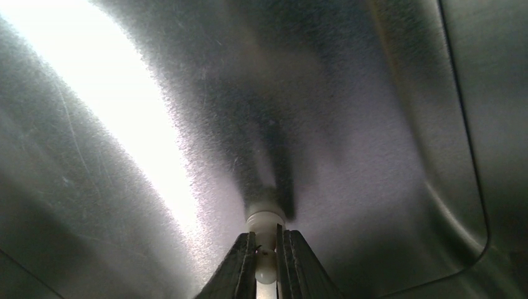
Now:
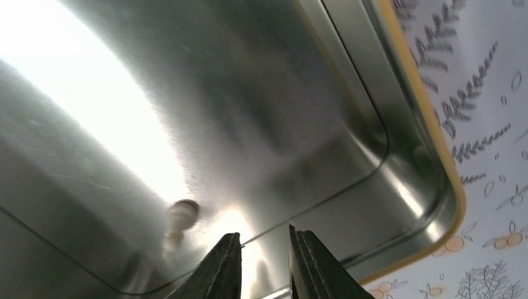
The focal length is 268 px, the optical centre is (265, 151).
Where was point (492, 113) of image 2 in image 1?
out of view
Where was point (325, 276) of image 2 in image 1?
on the gripper
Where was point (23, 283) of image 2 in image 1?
out of view
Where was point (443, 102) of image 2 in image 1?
out of view
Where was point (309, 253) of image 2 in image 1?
on the gripper
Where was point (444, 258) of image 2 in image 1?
out of view
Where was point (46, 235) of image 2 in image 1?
[65, 280]
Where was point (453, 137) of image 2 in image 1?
out of view
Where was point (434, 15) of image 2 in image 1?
out of view
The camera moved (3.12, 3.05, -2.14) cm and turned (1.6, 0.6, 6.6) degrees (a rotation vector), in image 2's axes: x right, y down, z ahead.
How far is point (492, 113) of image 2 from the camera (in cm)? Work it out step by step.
Match in image 1: out of view, so can't triangulate
Depth by eye ~ 12.8 cm
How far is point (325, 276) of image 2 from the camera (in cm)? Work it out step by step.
Match in image 1: it moves with the camera, so can't triangulate
Depth by eye ~ 6.2 cm
